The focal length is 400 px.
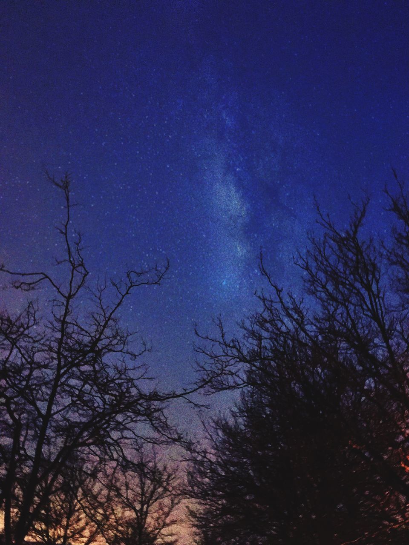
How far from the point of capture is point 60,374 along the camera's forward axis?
20.8ft

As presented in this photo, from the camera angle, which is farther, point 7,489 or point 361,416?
point 361,416

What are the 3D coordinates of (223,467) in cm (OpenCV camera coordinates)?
(62, 656, 1360)

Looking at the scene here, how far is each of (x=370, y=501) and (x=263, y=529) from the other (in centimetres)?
345

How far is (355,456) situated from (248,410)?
3851mm

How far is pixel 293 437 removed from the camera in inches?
386

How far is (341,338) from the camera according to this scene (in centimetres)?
945

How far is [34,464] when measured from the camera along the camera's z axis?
5.61 meters

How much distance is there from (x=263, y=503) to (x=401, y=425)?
6449 mm

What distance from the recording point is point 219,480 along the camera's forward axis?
13.4 metres

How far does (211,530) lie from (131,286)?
10.1m

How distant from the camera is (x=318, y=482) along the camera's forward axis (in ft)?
29.1

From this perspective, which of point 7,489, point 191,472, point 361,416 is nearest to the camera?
point 7,489

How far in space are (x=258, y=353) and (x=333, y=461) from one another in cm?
314

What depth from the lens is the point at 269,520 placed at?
12.4m

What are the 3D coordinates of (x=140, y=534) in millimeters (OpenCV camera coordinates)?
(-1041, 4252, 6562)

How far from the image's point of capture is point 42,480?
19.4 feet

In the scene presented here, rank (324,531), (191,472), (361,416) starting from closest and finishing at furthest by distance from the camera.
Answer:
(324,531) → (361,416) → (191,472)

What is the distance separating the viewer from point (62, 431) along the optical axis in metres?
6.41

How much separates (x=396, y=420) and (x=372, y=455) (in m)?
0.88

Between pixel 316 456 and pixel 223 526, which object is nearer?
pixel 316 456

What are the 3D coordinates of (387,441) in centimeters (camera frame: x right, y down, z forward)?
(356, 330, 788)

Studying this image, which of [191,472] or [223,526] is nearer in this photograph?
[223,526]
